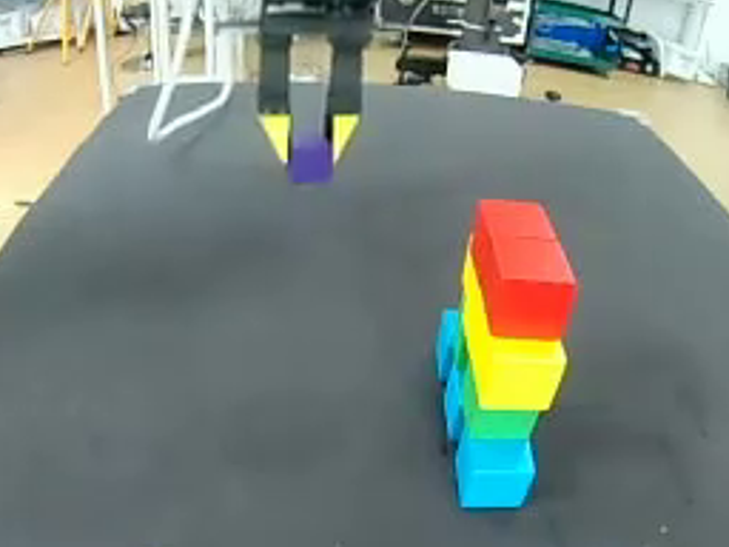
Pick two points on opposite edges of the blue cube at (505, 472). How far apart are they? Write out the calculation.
Physical span ~ 3.5 cm
Edges: (457, 472), (533, 472)
Apparent span = 533 - 457 = 76 px
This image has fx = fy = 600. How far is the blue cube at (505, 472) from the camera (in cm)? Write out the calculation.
Depth = focal length * physical span / apparent span = 600 * 3.5 / 76 = 27.6 cm
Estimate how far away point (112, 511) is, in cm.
25.7
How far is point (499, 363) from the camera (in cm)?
23.7
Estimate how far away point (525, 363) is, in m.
0.237
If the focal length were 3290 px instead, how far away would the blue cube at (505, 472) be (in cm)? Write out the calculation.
Depth = focal length * physical span / apparent span = 3290 * 3.5 / 76 = 151.5 cm
